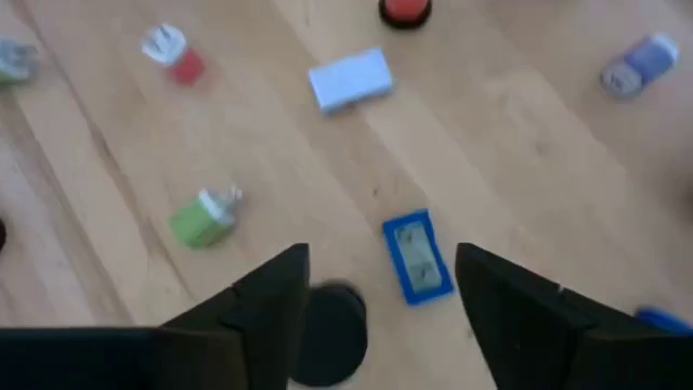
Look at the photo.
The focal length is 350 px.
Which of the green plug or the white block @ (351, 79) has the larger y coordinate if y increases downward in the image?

the green plug

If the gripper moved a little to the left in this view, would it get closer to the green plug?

yes

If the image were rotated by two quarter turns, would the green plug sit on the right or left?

right

